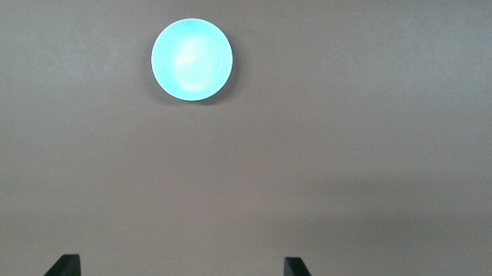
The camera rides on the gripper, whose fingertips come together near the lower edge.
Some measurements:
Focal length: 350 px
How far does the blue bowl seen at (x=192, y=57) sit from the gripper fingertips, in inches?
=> ~16.8 in.
